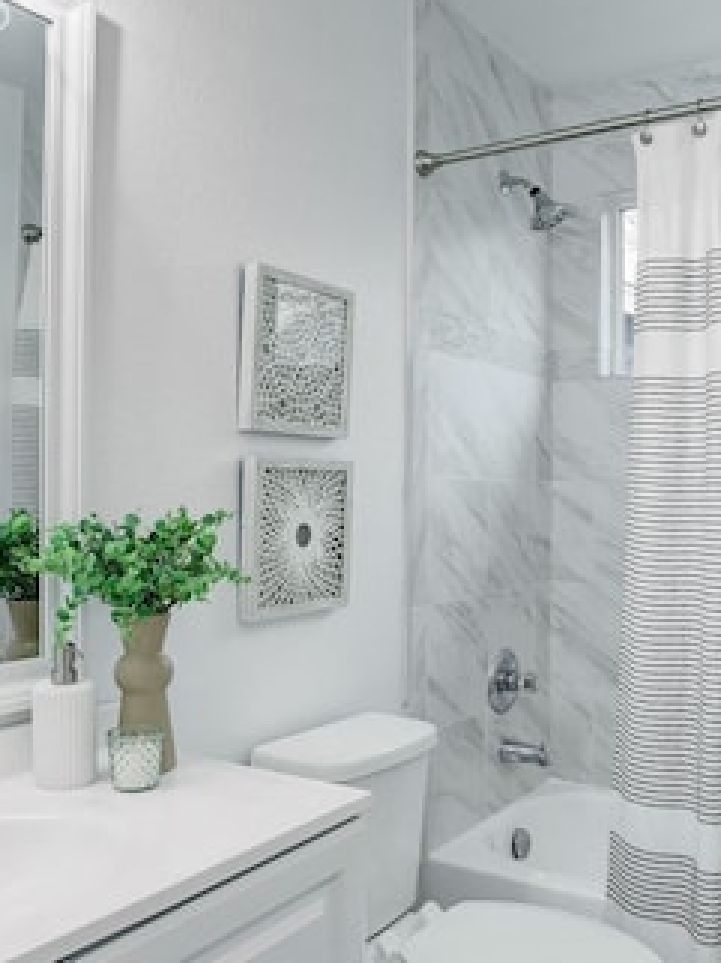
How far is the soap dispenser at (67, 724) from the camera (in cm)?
124.1
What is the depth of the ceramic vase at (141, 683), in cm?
128.8
